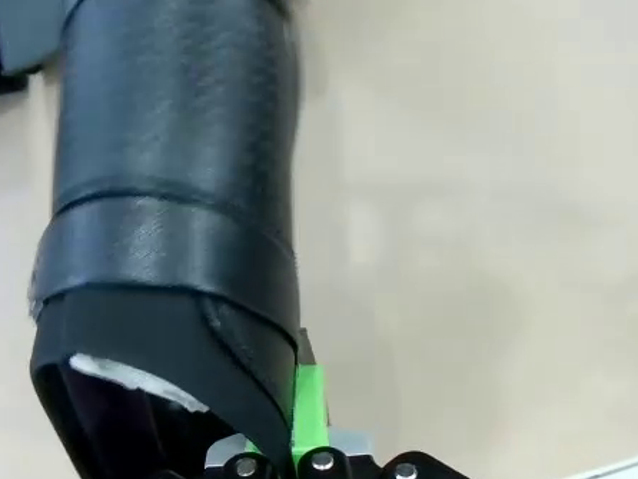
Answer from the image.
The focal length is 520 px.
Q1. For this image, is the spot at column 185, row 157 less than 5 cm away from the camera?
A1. No.

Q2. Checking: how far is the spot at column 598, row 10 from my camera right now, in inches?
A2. Roughly 13.0 in.

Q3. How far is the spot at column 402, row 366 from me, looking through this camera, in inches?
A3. It's 13.8 in away.

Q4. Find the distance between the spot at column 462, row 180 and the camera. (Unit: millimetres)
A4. Maybe 344 mm.

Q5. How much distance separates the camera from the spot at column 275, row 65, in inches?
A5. 5.1 in, roughly.

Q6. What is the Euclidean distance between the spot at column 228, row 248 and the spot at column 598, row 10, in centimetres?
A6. Around 36.6 cm, point to point.

